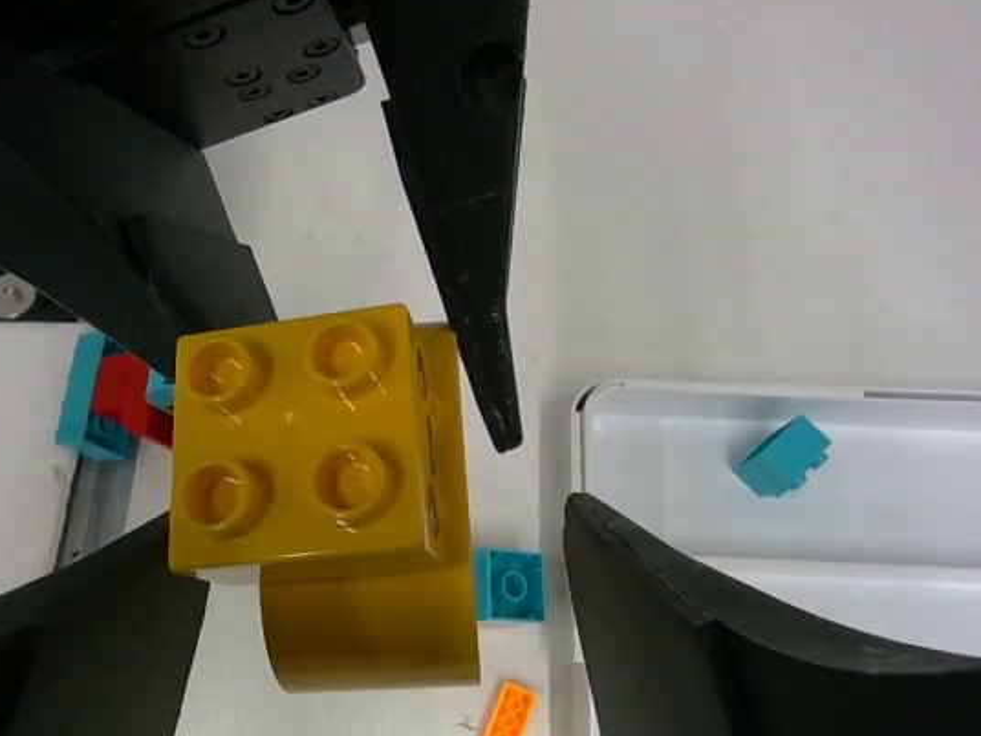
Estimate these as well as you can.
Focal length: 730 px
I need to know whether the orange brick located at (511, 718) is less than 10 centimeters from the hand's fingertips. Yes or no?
no
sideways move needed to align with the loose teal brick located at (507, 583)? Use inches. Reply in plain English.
I need to move sideways to line up with the loose teal brick located at (507, 583), and the move is 1.9 inches right.
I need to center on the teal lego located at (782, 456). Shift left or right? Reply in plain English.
From the hand's current position, the teal lego located at (782, 456) is to the right.
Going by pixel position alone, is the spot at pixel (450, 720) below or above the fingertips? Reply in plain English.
In the photo, the spot at pixel (450, 720) is below the fingertips.
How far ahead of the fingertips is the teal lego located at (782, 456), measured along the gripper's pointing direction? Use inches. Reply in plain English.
In the pointing direction, the distance still to close between the jaws and the teal lego located at (782, 456) is 4.8 inches.
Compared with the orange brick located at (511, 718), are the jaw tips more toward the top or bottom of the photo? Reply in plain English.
The jaw tips are nearer the top of the photo than the orange brick located at (511, 718).
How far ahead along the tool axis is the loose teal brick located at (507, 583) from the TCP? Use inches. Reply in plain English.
The loose teal brick located at (507, 583) lies ahead of the gripper tips, along the gripper axis, by 2.9 inches.
